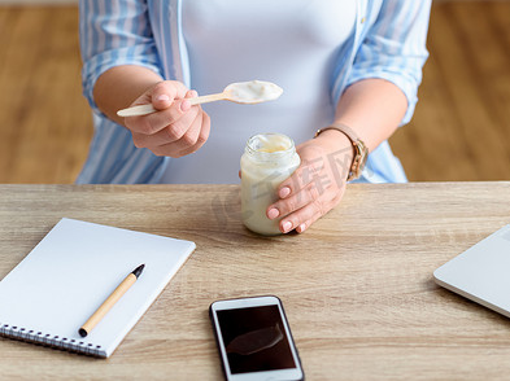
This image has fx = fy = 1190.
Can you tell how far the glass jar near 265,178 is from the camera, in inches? I'd say 48.7 inches.
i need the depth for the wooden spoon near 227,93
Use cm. Approximately 125.3 centimetres.
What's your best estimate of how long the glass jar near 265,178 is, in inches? I make the glass jar near 265,178 about 4.1 inches.
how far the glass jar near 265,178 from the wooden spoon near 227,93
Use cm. I get 9.8 centimetres.
